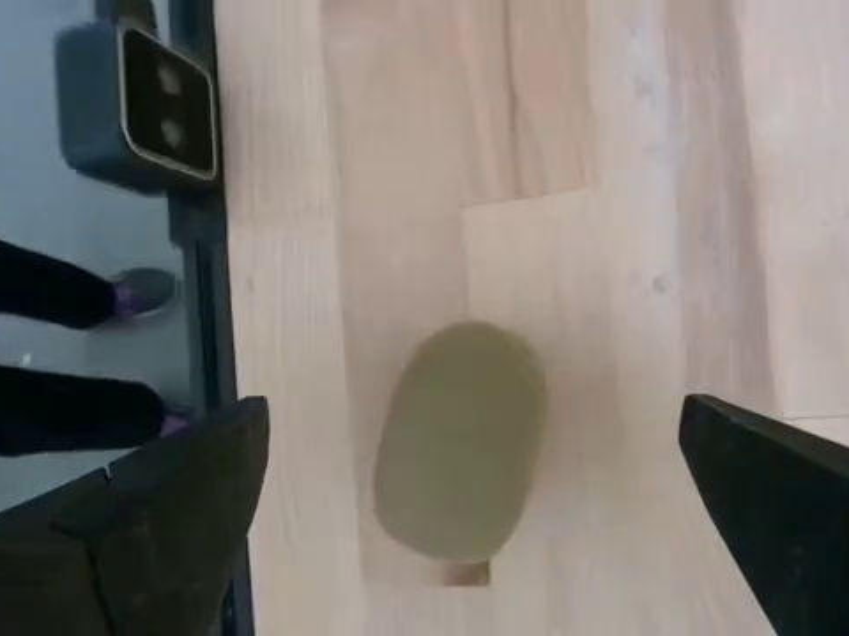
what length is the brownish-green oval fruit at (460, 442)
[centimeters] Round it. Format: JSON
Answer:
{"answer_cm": 7}
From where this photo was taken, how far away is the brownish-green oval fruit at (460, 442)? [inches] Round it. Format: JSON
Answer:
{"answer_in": 6}
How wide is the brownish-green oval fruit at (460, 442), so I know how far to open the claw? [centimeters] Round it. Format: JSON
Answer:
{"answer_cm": 4}
